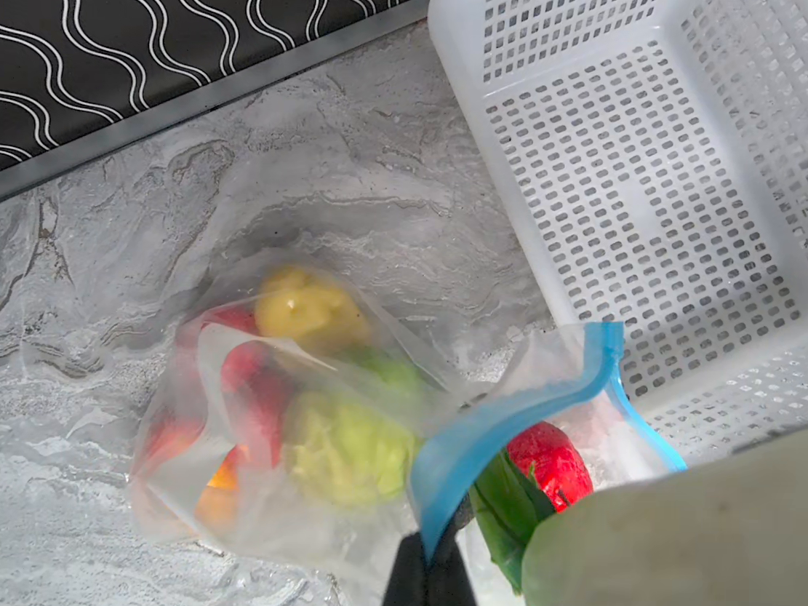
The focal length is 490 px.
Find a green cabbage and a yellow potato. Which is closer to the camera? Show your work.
Green cabbage: at (345, 449), depth ≈ 29.8 cm
Yellow potato: at (307, 311), depth ≈ 34.5 cm
Compare the depths: 29.8 < 34.5
Closer: green cabbage
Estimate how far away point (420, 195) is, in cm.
40.9
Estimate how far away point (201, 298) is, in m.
0.387
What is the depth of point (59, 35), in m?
0.352
